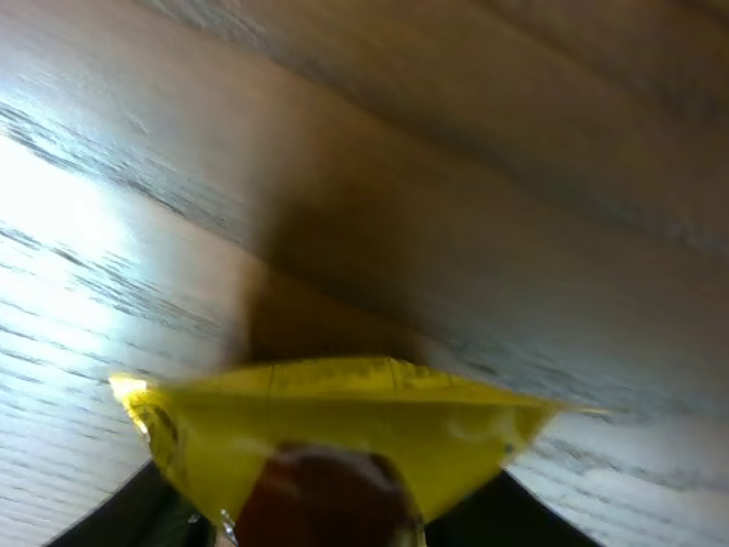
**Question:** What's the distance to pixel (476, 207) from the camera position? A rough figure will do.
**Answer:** Depth: 8 centimetres.

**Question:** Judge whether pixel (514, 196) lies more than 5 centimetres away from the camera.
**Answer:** yes

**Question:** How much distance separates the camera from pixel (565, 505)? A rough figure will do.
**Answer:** Approximately 12 centimetres.

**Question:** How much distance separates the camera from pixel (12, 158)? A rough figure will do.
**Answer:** 7 centimetres from the camera.

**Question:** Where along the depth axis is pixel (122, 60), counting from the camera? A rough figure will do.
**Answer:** Pixel (122, 60) sits about 6 centimetres away.

